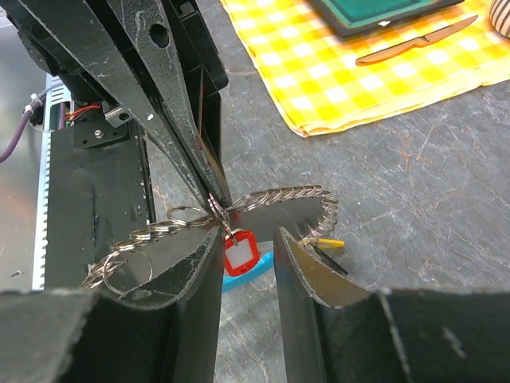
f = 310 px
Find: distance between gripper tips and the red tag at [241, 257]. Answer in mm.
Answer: 28 mm
